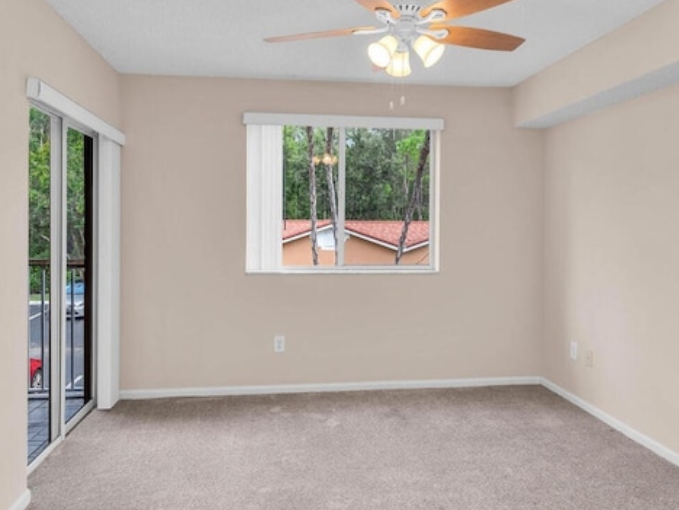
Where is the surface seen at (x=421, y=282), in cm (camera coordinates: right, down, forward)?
(64, 21, 428)

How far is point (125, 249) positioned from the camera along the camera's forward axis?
3952mm

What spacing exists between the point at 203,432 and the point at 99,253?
140 centimetres

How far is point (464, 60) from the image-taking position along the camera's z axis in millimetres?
3521

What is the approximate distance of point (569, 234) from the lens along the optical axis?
13.1 feet

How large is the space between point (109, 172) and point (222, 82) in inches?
40.8

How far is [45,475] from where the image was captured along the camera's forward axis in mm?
2809

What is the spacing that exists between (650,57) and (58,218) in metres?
3.20

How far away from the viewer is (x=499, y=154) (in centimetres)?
429

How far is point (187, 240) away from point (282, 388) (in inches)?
51.3

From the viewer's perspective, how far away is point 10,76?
7.45 ft

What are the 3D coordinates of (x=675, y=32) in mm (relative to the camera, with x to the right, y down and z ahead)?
(1570, -1038, 2502)

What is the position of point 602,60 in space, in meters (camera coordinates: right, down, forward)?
(1.50, -1.11, 3.06)

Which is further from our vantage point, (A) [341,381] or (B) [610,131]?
(A) [341,381]

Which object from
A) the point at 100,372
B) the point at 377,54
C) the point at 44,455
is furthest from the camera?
the point at 100,372

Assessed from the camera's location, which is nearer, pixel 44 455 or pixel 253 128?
pixel 44 455

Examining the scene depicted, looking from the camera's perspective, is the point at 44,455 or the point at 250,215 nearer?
the point at 44,455

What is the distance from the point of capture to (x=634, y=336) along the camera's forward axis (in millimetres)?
3295

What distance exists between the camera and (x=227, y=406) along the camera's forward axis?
3.86 meters

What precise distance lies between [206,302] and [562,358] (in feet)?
8.75

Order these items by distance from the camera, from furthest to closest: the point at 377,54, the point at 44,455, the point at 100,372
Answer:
the point at 100,372
the point at 44,455
the point at 377,54

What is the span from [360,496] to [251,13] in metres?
2.42

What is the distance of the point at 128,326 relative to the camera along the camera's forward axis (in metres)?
4.00
